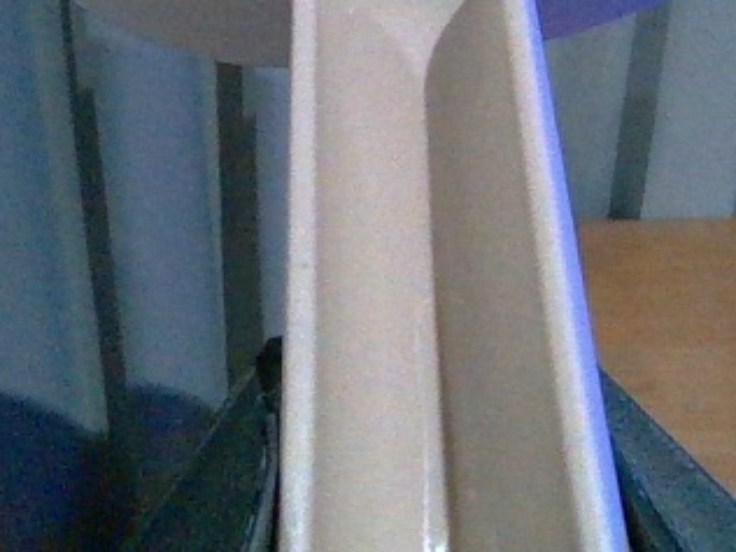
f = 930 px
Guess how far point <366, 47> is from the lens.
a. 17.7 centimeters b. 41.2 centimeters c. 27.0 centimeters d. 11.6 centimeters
d

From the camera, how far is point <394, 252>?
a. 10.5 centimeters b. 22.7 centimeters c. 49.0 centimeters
a

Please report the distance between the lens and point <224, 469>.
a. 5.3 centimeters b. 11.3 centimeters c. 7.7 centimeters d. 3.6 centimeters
c

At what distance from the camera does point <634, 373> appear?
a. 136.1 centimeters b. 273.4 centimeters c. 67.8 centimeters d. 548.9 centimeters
c

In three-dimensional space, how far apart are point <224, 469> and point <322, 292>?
1.8 centimeters

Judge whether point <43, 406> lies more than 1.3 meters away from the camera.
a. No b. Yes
a

